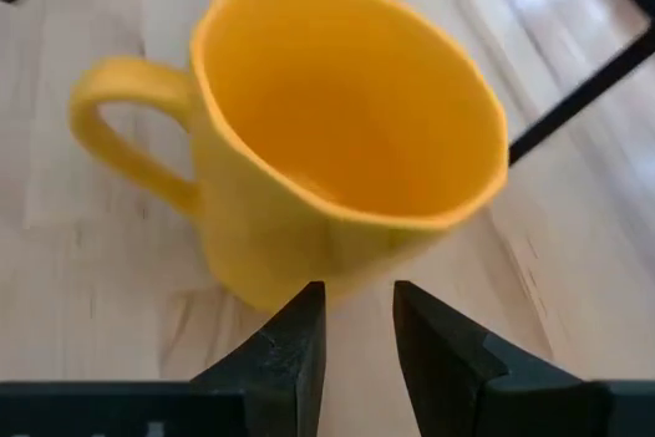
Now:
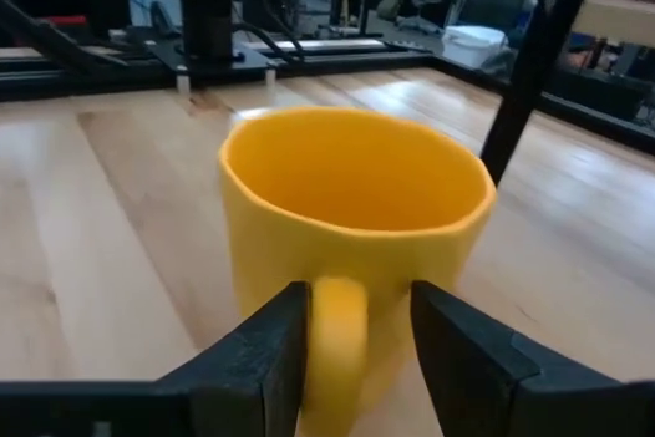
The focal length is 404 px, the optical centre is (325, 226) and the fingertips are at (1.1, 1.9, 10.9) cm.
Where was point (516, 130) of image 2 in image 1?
[630, 63]
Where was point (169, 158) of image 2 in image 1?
out of view
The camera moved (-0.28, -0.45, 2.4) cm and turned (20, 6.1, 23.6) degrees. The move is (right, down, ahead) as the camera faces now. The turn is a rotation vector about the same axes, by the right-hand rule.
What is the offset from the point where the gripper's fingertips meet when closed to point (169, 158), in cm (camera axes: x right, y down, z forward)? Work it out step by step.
Match in image 1: out of view, so can't triangulate
Depth by eye ≈ 31.7 cm
Right of the camera = (x - centre x) × depth / focal length = (169 - 325) × 31.7 / 404 = -12.2 cm
Down from the camera = (y - centre y) × depth / focal length = (158 - 226) × 31.7 / 404 = -5.3 cm
From the fingertips = (right, down, depth) - fingertips = (-12.2, -5.3, 31.7) - (1.1, 1.9, 10.9) = (-13.3, -7.2, 20.8) cm
Between the fingers? no
